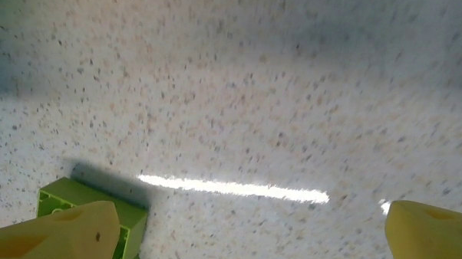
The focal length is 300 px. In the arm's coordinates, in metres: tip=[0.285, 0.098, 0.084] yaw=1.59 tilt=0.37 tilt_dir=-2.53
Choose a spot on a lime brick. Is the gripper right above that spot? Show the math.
Lime brick: pixel (57, 198)
Spot straight below the gripper: (279, 147)
Gap right in the image ≈ -0.130 m
Gap up in the image ≈ -0.032 m
Image right, in the arm's axes = (cos(yaw), sin(yaw)) = (cos(1.59), sin(1.59)) = (-0.019, 1.000)
Image up, in the arm's axes = (-sin(yaw), cos(yaw)) = (-1.000, -0.019)
Move = gap right × image right + gap up × image up = -0.130 × (-0.019, 1.000) + (-0.032) × (-1.000, -0.019) = (0.034, -0.129) m
New position = tip + move = (0.285, 0.098) + (0.034, -0.129) = (0.319, -0.031) m
Length of the move = √(0.034² + (-0.129)²) = 0.133 m
Lined up (within 0.02 m)? 0.133 ≥ 0.02, so no
